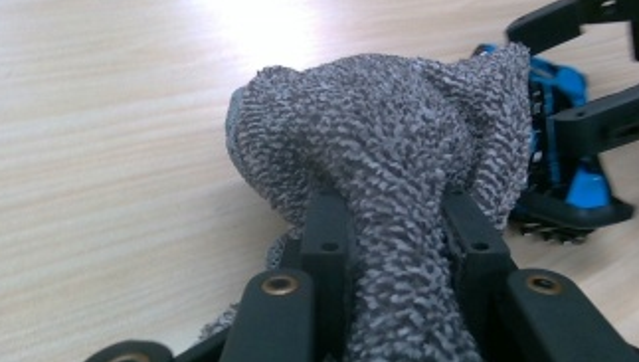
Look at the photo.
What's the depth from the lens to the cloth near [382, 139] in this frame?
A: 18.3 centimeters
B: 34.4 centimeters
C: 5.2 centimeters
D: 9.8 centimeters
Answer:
D: 9.8 centimeters
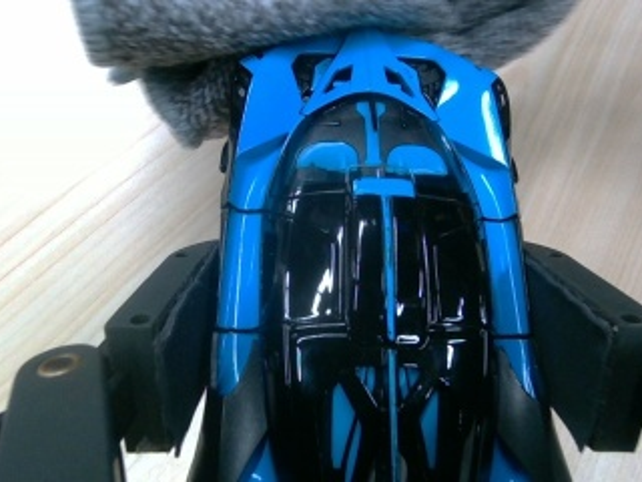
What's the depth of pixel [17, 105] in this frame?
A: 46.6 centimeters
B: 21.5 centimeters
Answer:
B: 21.5 centimeters
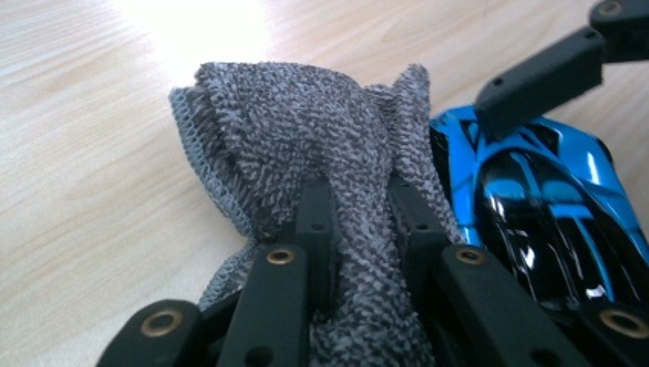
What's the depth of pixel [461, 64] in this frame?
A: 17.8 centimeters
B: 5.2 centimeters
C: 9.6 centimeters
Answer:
A: 17.8 centimeters
